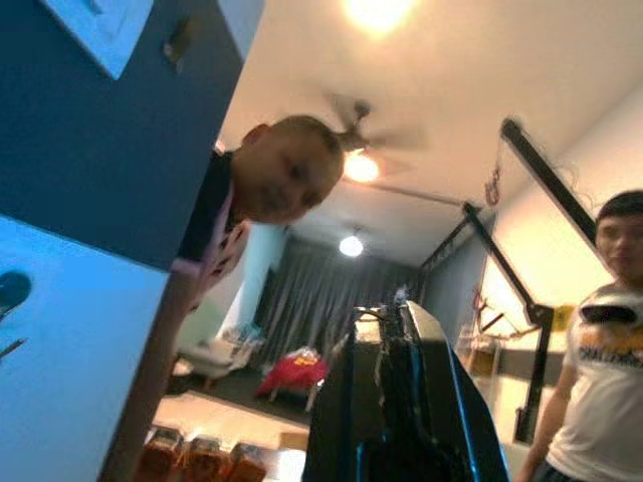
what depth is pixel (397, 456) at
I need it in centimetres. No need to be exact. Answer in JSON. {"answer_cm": 7}
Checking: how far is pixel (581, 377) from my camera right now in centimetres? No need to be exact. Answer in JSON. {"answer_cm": 108}
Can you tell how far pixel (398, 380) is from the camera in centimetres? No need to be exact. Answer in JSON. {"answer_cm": 8}
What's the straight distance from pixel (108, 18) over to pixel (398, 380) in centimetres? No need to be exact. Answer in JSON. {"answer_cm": 30}
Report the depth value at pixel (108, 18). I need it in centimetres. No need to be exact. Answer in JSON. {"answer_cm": 27}
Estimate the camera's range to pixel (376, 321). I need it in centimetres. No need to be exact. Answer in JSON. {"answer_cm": 9}
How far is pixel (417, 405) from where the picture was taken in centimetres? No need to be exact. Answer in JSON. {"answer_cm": 7}
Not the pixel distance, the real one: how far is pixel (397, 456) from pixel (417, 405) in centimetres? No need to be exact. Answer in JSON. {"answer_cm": 1}
